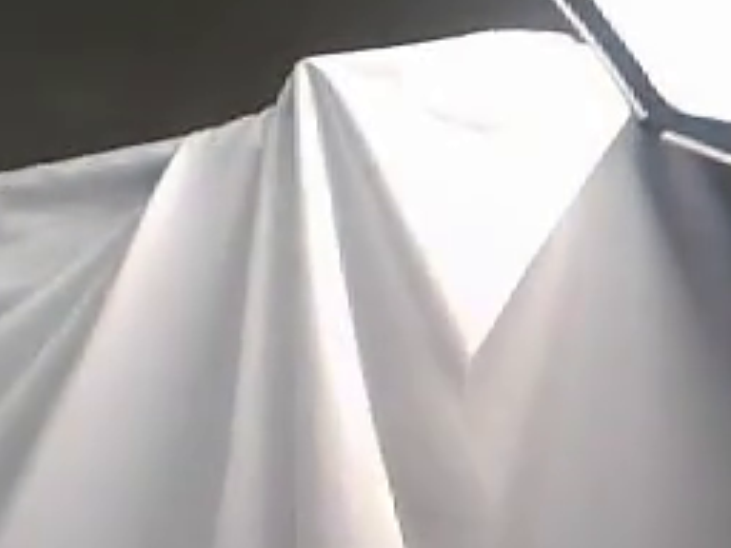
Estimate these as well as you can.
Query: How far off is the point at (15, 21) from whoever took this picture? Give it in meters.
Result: 2.457
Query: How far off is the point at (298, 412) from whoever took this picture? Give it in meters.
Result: 0.720
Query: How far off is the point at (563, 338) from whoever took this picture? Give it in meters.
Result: 0.793
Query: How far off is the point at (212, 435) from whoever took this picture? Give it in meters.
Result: 0.764
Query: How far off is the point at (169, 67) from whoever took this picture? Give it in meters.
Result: 2.539
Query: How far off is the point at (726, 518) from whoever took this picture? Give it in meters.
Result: 0.861
